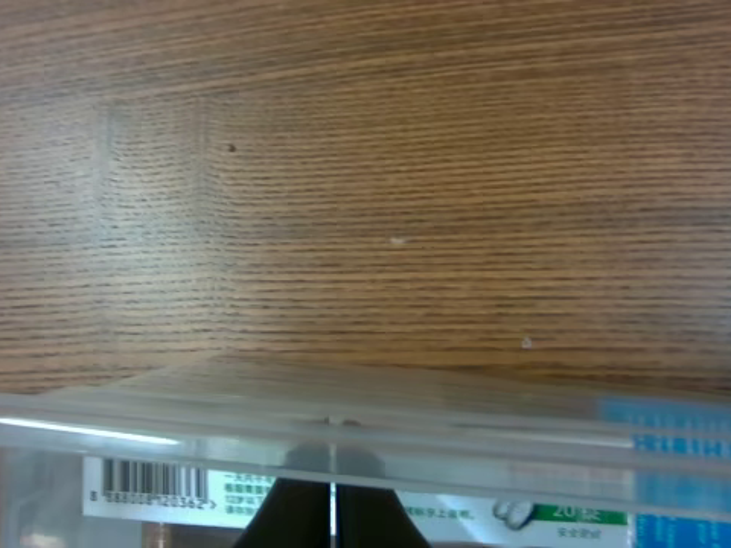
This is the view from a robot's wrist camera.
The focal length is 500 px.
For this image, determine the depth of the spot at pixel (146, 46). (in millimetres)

168 mm or so.

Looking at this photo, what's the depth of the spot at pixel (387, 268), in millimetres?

Looks like 159 mm.

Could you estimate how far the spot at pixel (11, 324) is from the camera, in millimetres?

I'd estimate 169 mm.

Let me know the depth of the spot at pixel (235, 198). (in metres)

Close to 0.164 m.

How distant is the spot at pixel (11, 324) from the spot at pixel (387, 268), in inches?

5.3 in or so.

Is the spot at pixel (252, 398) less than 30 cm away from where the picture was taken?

Yes.

